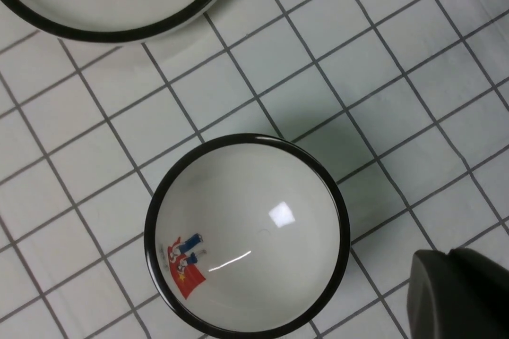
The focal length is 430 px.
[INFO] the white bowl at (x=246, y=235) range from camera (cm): 28
